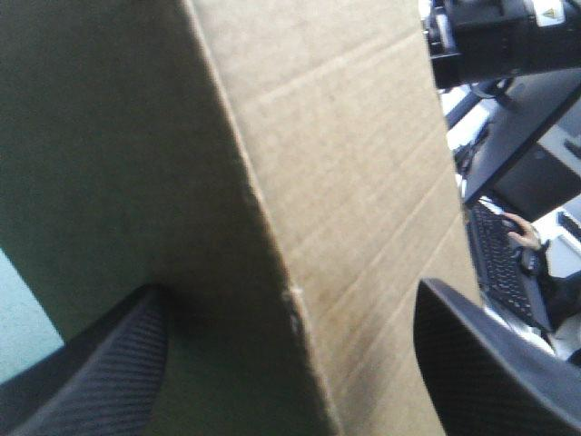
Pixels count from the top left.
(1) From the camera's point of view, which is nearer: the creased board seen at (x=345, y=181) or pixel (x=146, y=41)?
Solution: pixel (x=146, y=41)
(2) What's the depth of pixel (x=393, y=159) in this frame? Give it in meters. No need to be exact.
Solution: 0.15 m
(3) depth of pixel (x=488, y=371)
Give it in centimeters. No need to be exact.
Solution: 8 cm
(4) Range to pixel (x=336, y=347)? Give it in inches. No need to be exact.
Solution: 4 in
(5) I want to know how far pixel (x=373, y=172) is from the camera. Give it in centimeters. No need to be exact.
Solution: 14 cm
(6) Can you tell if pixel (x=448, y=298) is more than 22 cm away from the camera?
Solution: no
